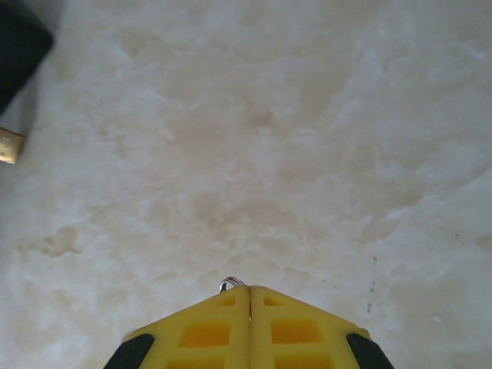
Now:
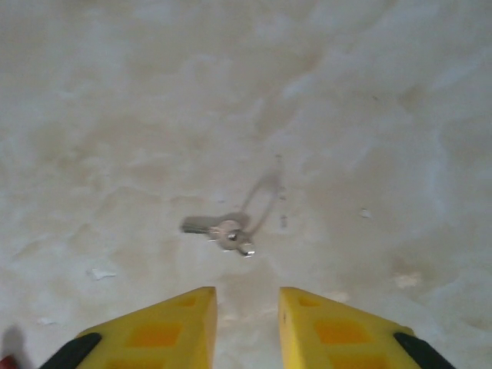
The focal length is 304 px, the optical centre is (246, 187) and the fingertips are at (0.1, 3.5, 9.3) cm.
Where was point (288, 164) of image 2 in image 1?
[381, 266]
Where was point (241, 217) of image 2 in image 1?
[338, 296]
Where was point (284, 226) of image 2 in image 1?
[368, 311]
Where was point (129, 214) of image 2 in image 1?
[250, 271]
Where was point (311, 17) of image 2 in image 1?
[418, 170]
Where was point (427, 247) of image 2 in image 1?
[486, 362]
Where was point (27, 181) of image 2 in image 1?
[182, 228]
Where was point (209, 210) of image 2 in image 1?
[313, 284]
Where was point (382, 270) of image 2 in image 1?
out of view
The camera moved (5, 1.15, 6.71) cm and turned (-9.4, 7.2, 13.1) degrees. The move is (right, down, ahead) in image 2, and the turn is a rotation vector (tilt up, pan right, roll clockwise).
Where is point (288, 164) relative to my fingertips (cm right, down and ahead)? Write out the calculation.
Match in image 1: (381, 266)
Lens distortion: small
Without the rotation = (381, 266) rotated by (9.4, -7.2, -13.1) degrees = (343, 186)
Shift in x = 343 − 288 = 55 px
Pixels from centre = 343 − 246 = 97 px
Depth = (focal length × move right − pixels from centre × move ahead) / shift = (304 × 5 − 97 × 6.71) / 55 = (1520 − 650.87) / 55 = 869.13 / 55 = 15.8 cm
Right of the camera = (x − centre x) × depth / focal length = (288 − 246) × 15.8 / 304 = 2.2 cm
Down from the camera = (y − centre y) × depth / focal length = (164 − 187) × 15.8 / 304 = -1.2 cm
From the fingertips = (right, down, depth) − fingertips = (2.2, -1.2, 15.8) − (0.1, 3.5, 9.3) = (2.1, -4.7, 6.5) cm
Is that point where the fingertips would close? no
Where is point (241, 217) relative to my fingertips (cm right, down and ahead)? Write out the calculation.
Match in image 1: (338, 296)
Lens distortion: small
Without the rotation = (338, 296) rotated by (9.4, -7.2, -13.1) degrees = (310, 223)
Shift in x = 310 − 241 = 69 px
Pixels from centre = 310 − 246 = 64 px
Depth = (focal length × move right − pixels from centre × move ahead) / shift = (304 × 5 − 64 × 6.71) / 69 = (1520 − 429.44) / 69 = 1090.56 / 69 = 15.8 cm
Right of the camera = (x − centre x) × depth / focal length = (241 − 246) × 15.8 / 304 = -0.3 cm
Down from the camera = (y − centre y) × depth / focal length = (217 − 187) × 15.8 / 304 = 1.6 cm
From the fingertips = (right, down, depth) − fingertips = (-0.3, 1.6, 15.8) − (0.1, 3.5, 9.3) = (-0.4, -1.9, 6.5) cm
Is that point where the fingertips would close? no
